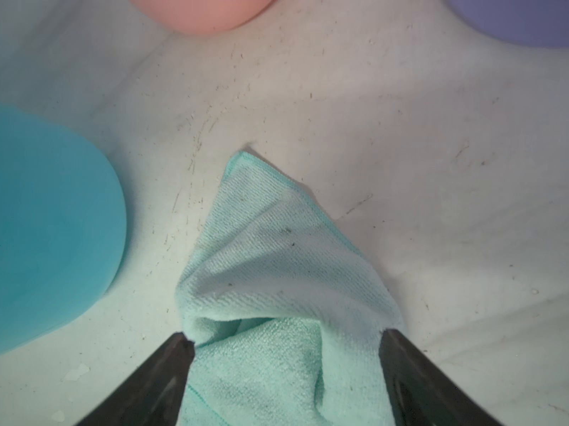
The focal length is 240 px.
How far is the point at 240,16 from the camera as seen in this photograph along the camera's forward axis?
188 millimetres

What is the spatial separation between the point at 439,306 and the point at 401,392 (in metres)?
0.10

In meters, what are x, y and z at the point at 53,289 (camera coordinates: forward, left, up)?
(0.159, 0.154, -0.048)

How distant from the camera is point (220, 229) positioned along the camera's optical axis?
20.0 cm

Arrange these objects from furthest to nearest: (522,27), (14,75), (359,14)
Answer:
(14,75) → (359,14) → (522,27)

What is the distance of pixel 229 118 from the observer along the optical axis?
0.663 ft

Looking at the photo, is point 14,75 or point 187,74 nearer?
point 187,74

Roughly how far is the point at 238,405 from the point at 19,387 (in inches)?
11.11

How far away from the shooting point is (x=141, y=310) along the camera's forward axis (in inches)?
8.71

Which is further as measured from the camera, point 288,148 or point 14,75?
point 14,75

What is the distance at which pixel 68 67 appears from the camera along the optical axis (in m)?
0.25

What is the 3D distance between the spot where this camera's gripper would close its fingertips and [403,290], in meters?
0.11

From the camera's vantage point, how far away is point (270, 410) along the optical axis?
16.1 cm

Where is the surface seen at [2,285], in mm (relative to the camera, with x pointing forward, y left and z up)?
(128, 152, -36)

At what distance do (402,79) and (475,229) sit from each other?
107 millimetres

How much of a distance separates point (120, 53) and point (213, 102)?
121 mm

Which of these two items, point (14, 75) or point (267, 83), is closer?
point (267, 83)

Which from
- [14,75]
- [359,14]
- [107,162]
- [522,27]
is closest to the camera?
[522,27]

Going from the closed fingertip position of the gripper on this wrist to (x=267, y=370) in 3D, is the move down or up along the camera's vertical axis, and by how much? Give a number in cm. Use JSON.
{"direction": "down", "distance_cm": 4.4}

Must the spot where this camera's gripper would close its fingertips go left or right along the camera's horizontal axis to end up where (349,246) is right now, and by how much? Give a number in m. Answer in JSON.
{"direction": "right", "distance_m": 0.047}

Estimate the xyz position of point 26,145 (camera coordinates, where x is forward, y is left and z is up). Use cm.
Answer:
(14.3, 15.7, 3.8)

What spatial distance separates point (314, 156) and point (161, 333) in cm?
19.7

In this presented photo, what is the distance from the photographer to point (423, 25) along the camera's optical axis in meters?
0.17

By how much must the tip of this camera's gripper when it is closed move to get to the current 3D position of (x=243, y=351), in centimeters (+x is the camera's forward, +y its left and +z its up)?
(5.9, 2.6, -3.4)

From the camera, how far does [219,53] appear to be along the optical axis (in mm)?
206

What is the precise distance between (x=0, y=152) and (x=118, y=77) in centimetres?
14.3

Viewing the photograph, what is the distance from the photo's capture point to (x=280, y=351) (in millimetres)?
153
